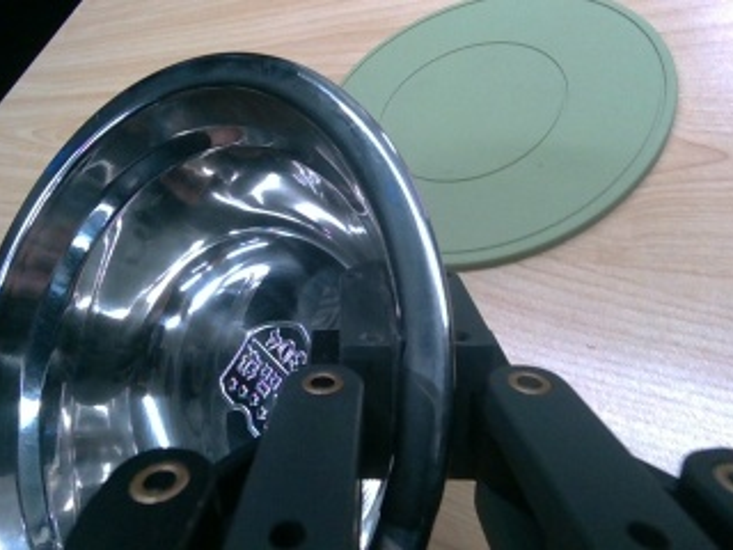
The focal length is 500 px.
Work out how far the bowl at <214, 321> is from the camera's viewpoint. The depth is 172 mm.
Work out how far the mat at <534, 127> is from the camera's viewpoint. The depth is 206 mm.
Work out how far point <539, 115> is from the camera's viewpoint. The depth is 209 mm.
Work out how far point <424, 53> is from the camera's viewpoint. The depth is 255 mm.
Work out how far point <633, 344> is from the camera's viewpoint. The depth is 156 mm.
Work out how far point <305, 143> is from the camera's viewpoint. The depth is 123 mm.
